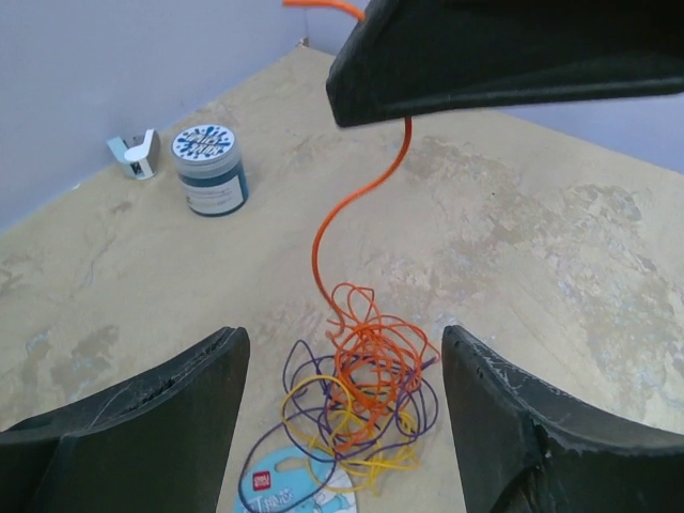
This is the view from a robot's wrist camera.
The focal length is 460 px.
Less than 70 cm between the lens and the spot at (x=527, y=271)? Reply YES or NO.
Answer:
YES
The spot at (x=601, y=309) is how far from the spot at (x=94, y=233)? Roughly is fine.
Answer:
49 cm
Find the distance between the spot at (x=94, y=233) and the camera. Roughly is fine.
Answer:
47 cm
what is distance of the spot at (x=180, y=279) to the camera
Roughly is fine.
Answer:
43 cm
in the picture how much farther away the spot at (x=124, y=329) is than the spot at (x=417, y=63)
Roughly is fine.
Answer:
29 cm
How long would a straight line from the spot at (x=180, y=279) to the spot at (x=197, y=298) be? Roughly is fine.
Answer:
3 cm
